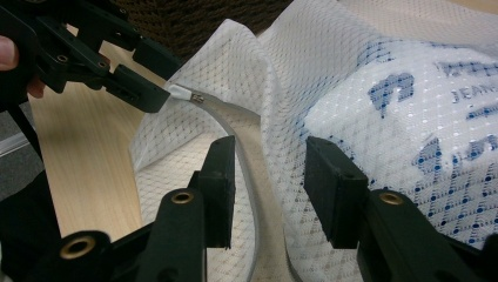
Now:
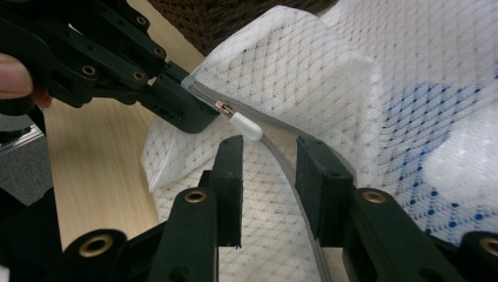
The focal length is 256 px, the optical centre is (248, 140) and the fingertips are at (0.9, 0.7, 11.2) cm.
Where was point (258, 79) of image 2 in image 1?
[218, 78]
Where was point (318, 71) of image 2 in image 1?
[252, 70]
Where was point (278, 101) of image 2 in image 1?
[232, 92]
